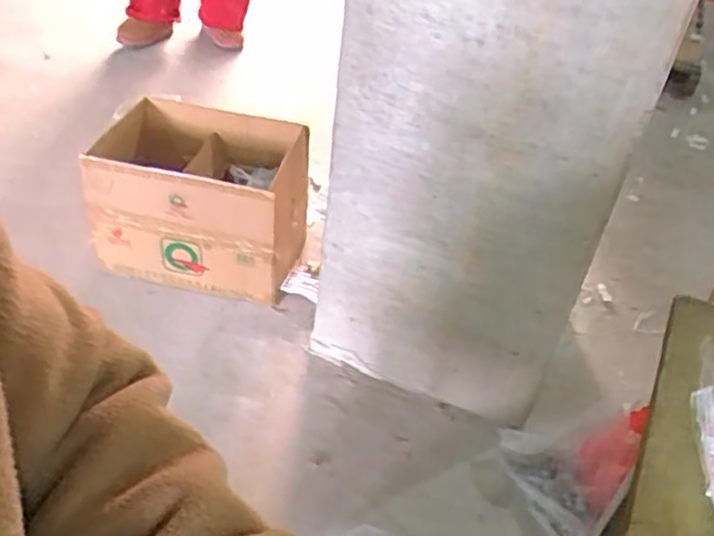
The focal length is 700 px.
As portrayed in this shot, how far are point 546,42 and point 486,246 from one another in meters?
0.336

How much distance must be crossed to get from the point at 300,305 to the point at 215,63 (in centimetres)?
114.7

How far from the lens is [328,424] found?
4.173 ft

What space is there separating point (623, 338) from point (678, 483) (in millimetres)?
1105

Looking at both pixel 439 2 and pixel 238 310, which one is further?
pixel 238 310

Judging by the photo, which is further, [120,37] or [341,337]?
[120,37]

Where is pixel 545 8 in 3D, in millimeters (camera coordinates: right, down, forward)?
(226, -311, 841)

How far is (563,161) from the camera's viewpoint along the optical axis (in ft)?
3.129

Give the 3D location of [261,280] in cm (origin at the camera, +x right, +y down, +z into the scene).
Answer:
(-19.5, 2.5, 143.9)

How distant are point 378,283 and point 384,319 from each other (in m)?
0.089

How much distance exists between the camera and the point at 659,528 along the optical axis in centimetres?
41.9

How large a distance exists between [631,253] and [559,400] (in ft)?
1.551

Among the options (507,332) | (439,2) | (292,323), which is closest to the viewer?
(439,2)

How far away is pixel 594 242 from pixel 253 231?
2.121 feet

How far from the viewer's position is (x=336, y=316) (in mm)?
1324

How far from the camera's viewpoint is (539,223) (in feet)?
3.393

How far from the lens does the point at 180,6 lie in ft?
7.130

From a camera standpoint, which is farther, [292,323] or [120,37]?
[120,37]

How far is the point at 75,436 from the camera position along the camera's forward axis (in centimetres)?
27.7

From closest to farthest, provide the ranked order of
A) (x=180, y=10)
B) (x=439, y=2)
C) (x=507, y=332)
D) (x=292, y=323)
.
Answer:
1. (x=439, y=2)
2. (x=507, y=332)
3. (x=292, y=323)
4. (x=180, y=10)

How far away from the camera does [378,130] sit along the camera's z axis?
1053 millimetres

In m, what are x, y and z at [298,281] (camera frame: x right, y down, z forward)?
(-0.125, 0.030, 1.499)

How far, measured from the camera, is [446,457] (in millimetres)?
1278
